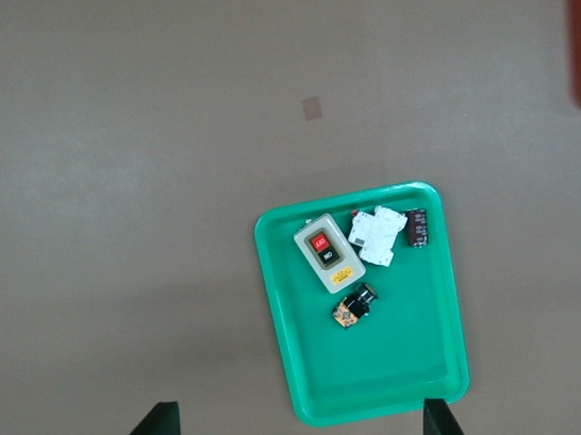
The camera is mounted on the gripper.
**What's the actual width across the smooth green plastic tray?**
26.4 cm

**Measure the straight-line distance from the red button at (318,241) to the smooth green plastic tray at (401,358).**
22.6 cm

